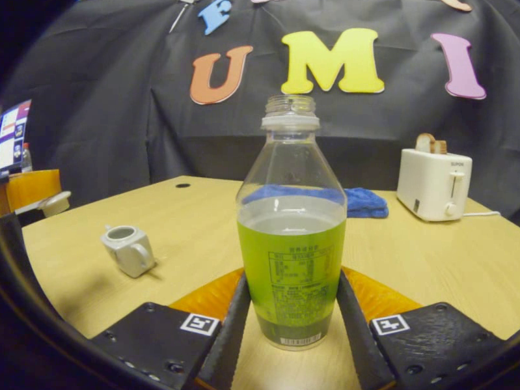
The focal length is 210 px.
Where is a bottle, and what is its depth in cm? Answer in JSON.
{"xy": [291, 194], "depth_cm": 9.8}
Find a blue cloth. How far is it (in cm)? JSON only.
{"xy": [366, 204], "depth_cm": 43.6}
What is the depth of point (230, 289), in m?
0.11
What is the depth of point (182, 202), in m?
0.51
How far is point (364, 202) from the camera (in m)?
0.44
